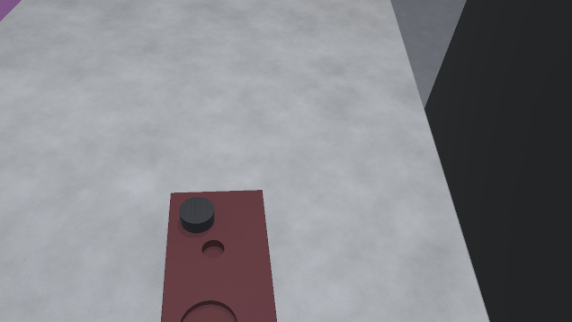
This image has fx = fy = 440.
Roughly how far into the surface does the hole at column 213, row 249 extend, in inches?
0.3

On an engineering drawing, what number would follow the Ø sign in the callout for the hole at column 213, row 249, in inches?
0.7

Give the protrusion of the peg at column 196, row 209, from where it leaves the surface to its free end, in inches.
0.5

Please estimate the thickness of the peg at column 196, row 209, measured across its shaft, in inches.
1.1

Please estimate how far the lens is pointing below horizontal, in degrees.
44

